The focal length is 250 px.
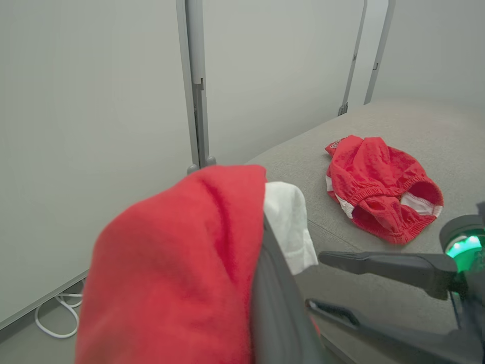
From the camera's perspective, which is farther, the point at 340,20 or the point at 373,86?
the point at 373,86

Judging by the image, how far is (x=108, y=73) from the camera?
1.681 ft

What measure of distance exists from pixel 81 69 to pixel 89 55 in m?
0.033

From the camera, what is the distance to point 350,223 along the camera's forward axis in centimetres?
41.1

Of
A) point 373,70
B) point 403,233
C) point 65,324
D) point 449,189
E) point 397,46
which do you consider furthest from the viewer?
point 373,70

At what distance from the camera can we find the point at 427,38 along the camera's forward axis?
3.485 ft

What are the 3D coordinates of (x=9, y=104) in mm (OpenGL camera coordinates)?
(-413, 137, -411)

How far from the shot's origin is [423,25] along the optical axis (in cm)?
105.2

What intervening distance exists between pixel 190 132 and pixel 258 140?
0.345 metres

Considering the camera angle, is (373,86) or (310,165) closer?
(310,165)

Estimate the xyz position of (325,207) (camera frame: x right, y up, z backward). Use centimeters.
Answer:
(14.9, -4.6, -44.4)

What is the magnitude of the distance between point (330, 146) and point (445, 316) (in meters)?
0.358

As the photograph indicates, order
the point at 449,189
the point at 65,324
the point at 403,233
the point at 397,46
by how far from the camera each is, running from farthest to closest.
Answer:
the point at 397,46, the point at 65,324, the point at 449,189, the point at 403,233

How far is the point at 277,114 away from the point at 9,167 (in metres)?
0.861

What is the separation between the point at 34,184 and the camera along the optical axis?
0.489 m

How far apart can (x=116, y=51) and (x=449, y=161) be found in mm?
771

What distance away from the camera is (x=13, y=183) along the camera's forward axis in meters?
0.461

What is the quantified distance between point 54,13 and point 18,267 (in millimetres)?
528

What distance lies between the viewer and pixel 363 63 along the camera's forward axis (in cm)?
128.8

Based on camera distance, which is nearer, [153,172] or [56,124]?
[56,124]

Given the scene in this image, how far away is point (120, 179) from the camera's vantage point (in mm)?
629

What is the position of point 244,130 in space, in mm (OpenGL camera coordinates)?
(10, 192, -919)

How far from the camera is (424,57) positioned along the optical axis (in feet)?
3.606
